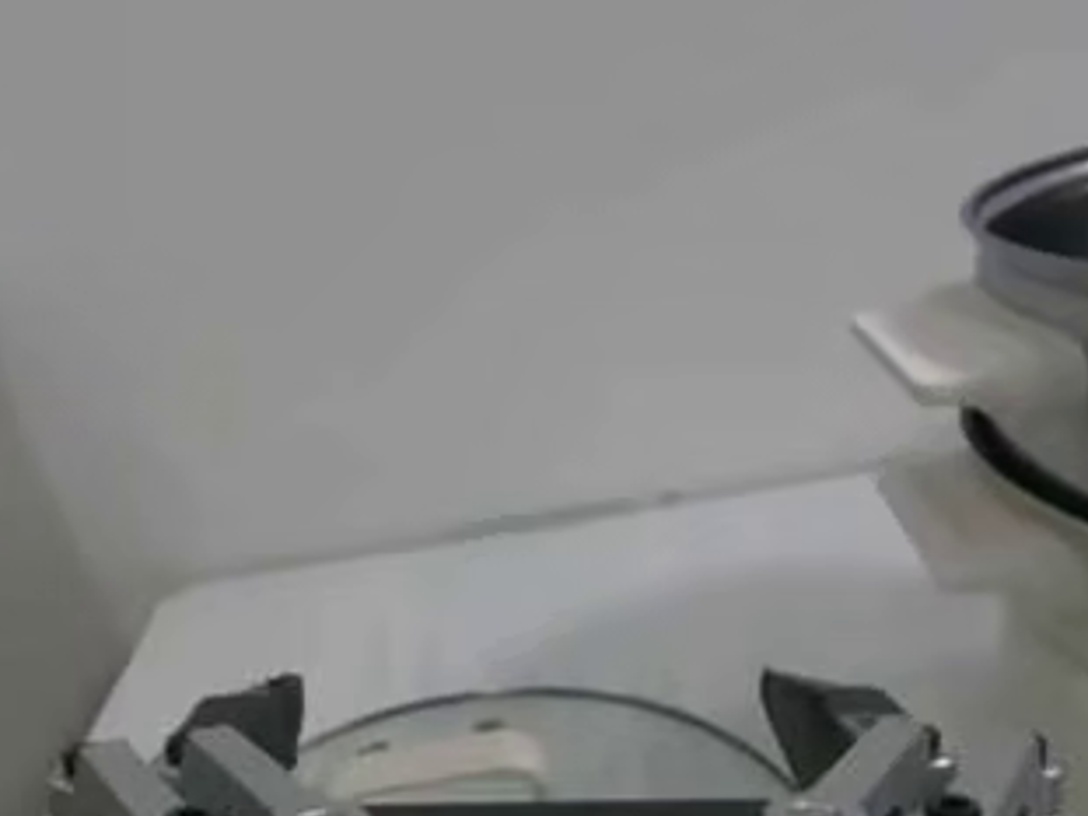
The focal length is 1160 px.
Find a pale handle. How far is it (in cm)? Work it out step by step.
Location: (960, 348)
Endpoints: (869, 348), (1079, 348)
Size in pixels = 1079 - 869 = 210 px
Actual size ≈ 6.1 cm
Depth = focal length * actual size / size in pixels = 1160 * 6.1 / 210 = 33.7 cm
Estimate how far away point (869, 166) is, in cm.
67.8
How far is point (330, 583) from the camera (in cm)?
72.0
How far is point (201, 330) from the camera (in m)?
0.721
